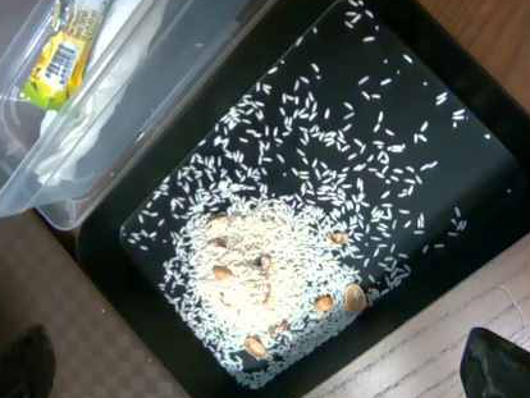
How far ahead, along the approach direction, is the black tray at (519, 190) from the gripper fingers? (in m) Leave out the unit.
0.161
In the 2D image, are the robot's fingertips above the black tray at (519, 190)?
no
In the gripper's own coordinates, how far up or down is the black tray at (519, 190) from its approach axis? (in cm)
2.0 down
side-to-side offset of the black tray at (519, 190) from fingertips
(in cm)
16.0 right
